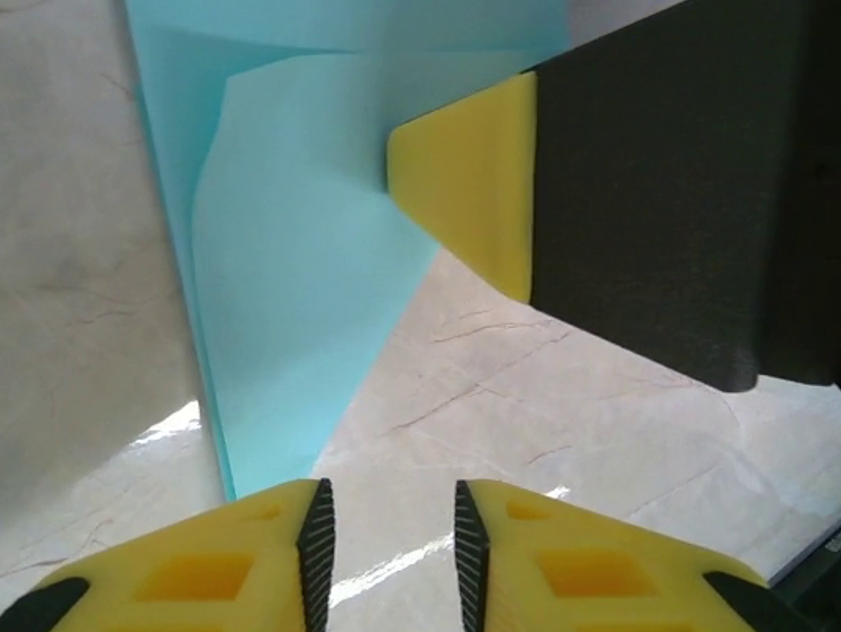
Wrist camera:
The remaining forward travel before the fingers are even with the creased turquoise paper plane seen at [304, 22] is 4.7 centimeters.
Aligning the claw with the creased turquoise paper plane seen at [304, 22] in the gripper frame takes 1.5 centimeters to the left and 6.5 centimeters up.
